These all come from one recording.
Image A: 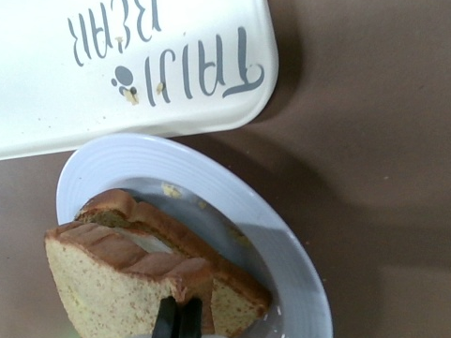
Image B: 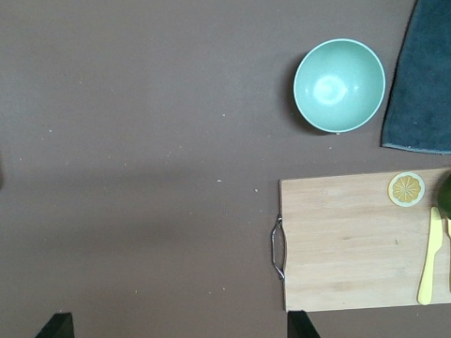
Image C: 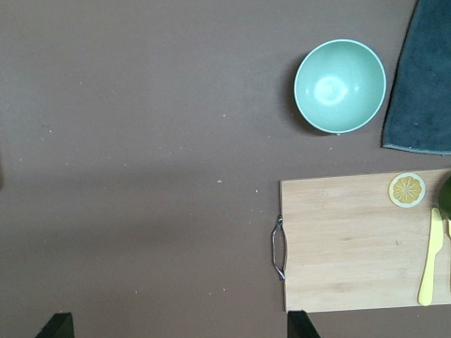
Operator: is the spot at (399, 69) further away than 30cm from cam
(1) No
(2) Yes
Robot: 2
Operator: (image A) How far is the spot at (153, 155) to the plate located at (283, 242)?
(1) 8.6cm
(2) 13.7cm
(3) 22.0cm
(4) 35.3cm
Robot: 1
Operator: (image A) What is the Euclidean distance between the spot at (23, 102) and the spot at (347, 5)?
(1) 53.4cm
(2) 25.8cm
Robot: 2
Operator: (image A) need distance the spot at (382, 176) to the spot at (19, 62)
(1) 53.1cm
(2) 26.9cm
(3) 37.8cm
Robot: 2
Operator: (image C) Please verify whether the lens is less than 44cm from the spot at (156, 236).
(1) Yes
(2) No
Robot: 2
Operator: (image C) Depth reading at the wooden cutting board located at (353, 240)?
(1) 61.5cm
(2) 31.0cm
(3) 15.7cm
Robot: 1
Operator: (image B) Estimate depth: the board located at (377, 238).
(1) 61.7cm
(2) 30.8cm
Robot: 1
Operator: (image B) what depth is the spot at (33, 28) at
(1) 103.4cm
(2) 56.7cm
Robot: 2
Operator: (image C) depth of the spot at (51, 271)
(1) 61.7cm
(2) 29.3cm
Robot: 1
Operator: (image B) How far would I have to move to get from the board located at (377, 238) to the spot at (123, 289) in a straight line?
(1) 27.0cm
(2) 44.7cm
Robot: 2
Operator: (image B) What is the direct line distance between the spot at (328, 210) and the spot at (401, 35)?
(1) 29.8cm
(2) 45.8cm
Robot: 1
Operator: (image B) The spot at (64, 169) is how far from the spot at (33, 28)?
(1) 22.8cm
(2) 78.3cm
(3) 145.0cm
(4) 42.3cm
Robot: 1
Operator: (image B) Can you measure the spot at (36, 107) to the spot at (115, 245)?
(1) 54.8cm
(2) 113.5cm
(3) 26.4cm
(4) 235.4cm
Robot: 3
